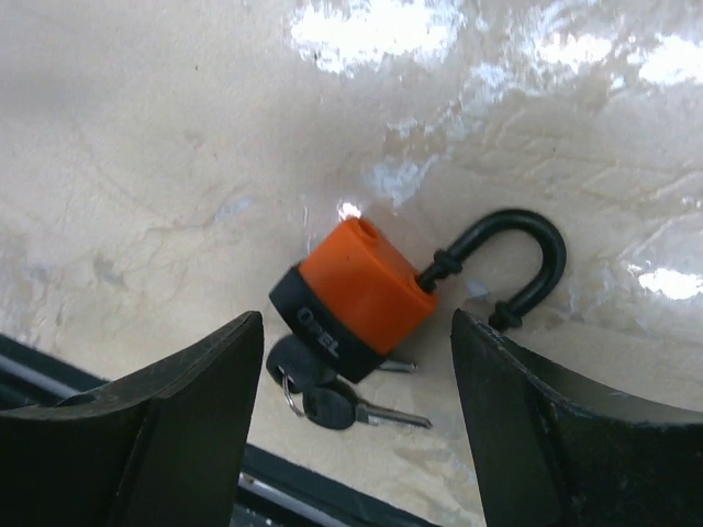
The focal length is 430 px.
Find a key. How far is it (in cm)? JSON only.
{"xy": [291, 359], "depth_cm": 16.4}
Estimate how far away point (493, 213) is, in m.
0.135
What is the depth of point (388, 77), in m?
0.137
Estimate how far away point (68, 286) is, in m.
0.235
